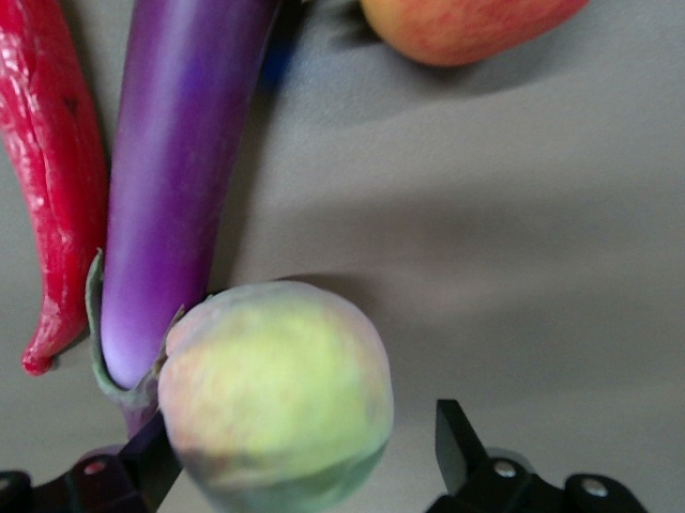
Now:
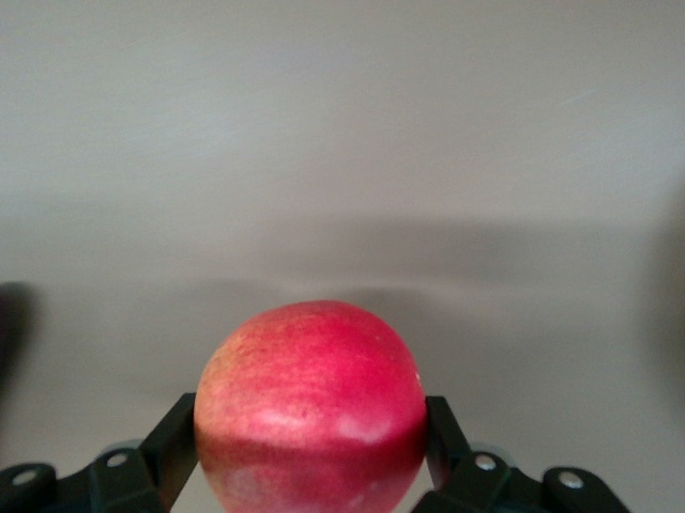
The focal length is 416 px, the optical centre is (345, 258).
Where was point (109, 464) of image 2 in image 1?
on the gripper
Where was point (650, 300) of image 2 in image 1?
out of view
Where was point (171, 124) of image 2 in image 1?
out of view
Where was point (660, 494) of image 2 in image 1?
out of view
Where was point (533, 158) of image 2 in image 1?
out of view
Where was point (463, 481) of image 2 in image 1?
on the gripper
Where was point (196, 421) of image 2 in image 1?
on the gripper
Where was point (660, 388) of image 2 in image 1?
out of view
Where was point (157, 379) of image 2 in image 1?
out of view
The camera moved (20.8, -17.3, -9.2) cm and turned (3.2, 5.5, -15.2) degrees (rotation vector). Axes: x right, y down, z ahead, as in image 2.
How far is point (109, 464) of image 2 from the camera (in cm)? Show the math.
Match in image 1: it moves with the camera, so can't triangulate
Depth ≈ 10.6 cm
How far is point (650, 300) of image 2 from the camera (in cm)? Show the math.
Match in image 1: out of view, so can't triangulate
Depth ≈ 22.8 cm
